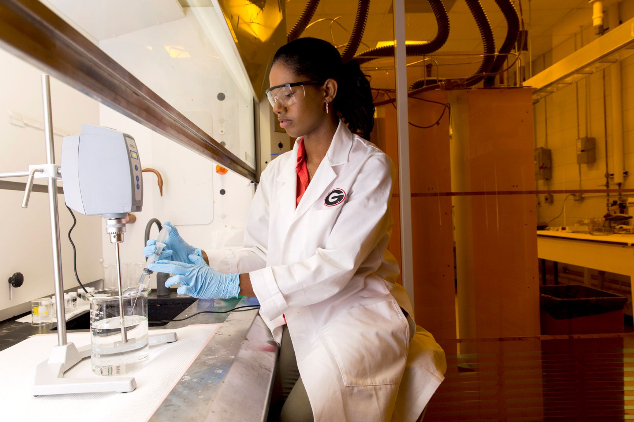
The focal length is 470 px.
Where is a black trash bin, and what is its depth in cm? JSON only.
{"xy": [580, 310], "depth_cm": 236.2}
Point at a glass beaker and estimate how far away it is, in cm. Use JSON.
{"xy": [118, 330], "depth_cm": 103.6}
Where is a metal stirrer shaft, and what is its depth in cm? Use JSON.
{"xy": [121, 296], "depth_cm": 103.7}
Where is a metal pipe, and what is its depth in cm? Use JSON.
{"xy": [53, 215], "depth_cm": 99.3}
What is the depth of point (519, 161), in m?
2.422
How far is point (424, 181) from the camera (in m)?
2.448
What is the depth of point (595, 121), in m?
2.312
